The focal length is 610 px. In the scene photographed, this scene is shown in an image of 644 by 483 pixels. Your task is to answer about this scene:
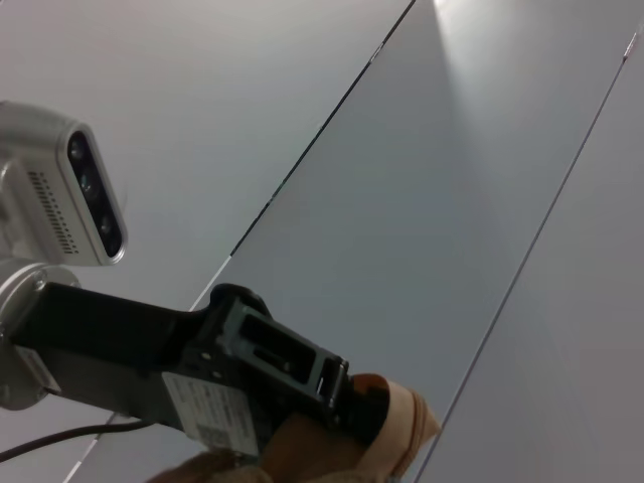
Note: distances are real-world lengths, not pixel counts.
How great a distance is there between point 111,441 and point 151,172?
334 millimetres

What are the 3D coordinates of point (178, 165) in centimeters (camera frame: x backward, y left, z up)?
(-78.3, 19.2, 9.9)

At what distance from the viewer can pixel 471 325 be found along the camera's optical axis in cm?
58.7

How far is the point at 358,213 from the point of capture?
0.758m

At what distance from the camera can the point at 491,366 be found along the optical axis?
552 mm

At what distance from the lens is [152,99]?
74.6 centimetres

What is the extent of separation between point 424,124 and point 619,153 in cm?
25.2

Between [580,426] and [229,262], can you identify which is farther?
[229,262]

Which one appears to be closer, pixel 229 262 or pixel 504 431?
pixel 504 431

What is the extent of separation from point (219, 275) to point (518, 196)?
1.330 feet

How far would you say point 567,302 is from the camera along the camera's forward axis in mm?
553

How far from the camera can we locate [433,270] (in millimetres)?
649

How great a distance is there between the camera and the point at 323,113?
909 mm

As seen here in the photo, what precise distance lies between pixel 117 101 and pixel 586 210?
1.746 ft

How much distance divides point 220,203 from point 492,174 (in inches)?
14.24

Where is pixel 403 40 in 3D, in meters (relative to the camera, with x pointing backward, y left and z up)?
(-0.937, -0.114, 0.309)

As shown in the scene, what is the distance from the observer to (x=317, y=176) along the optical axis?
2.758 ft

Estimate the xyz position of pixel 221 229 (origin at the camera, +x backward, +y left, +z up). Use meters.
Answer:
(-0.839, 0.147, 0.018)

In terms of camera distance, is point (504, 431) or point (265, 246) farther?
point (265, 246)

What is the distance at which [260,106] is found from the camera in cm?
83.8

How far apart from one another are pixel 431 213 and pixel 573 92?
213 mm
